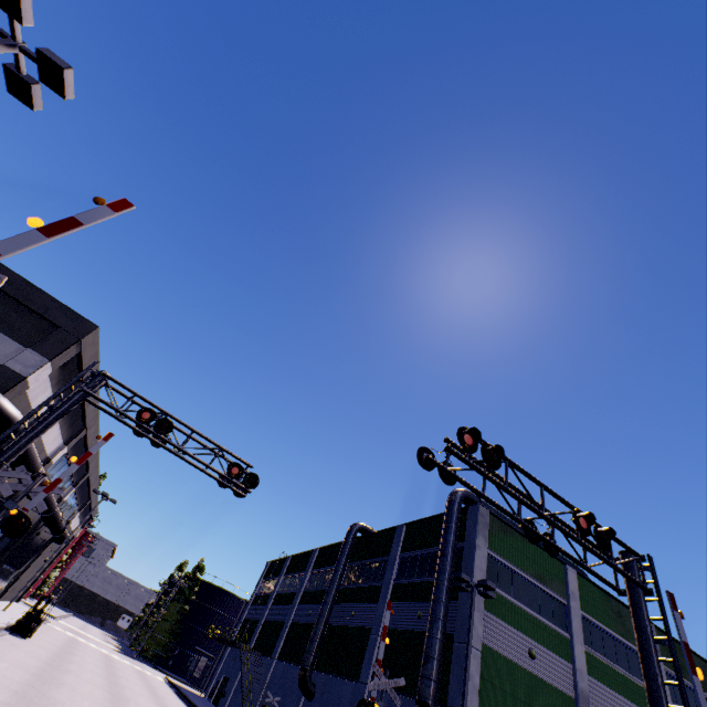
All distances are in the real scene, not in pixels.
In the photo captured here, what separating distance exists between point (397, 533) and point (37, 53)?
1232 inches

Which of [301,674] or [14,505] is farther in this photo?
[301,674]

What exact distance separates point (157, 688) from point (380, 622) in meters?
23.7

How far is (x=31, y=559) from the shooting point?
33.9 meters

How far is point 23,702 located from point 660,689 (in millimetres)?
19128

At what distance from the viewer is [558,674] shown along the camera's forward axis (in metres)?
19.6

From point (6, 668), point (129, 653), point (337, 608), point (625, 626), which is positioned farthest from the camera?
point (129, 653)

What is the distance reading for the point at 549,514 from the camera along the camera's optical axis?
9625 millimetres

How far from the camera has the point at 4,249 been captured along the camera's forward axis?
16.6ft

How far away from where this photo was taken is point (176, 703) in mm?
28578

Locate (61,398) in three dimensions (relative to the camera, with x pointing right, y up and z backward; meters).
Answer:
(-11.29, -1.73, -13.66)

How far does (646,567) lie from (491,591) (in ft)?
32.9

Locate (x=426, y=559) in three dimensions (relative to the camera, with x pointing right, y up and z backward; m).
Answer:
(5.03, -14.11, -24.22)

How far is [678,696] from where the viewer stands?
23594mm

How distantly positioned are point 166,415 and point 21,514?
17.8ft

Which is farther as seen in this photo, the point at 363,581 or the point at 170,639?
the point at 170,639

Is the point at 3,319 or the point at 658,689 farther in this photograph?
the point at 3,319

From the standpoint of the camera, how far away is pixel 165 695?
29719mm

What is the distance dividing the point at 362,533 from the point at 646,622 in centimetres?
2655

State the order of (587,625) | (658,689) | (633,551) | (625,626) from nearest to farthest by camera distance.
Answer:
(658,689)
(633,551)
(587,625)
(625,626)

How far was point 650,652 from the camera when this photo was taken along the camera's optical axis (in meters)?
9.28

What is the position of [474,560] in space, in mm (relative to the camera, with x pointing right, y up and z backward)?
(6977, -11948, -20391)

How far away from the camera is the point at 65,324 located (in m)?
15.8
